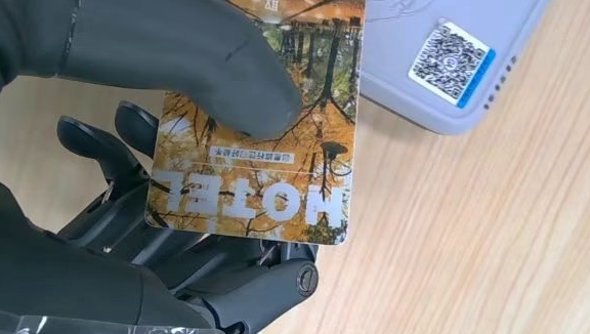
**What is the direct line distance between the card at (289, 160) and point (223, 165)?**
18mm

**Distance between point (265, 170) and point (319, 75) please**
30mm

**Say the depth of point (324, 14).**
125mm

